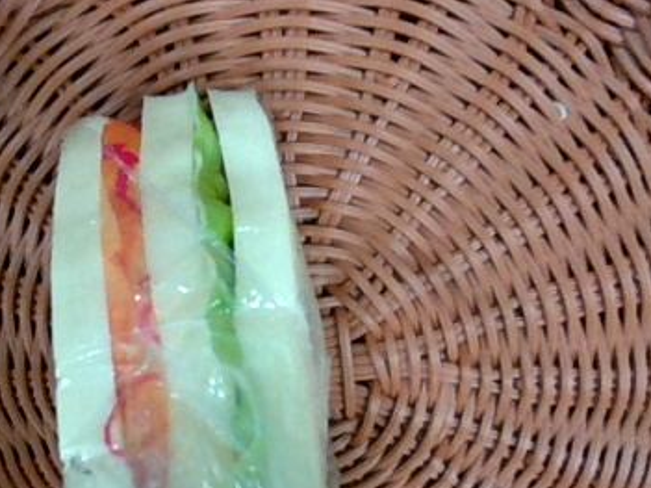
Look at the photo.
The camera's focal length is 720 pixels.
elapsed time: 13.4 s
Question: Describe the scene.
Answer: A sandwich in clear plastic wrap lies on a brown woven surface that looks like the inside of a basket. It has three pale slices with an orange-red filling in one gap and a green filling in the other. The sandwich is on the left, and the right side is mostly bare weave.

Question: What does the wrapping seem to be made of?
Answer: It seems to be made of thin, clear plastic.

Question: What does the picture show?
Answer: It shows a plastic-wrapped sandwich with colourful fillings in a brown woven basket.

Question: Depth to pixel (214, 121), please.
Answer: The depth of pixel (214, 121) is 6.0in.

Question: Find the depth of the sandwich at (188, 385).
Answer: Along the camera's viewing axis, the sandwich at (188, 385) is 4.6in out.

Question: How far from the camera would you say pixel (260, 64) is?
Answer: Pixel (260, 64) appears at a camera distance of 7.1in.

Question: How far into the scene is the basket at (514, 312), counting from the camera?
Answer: In this image, the depth of the basket at (514, 312) is roughly 7.4in.

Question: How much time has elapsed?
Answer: 13.4 seconds

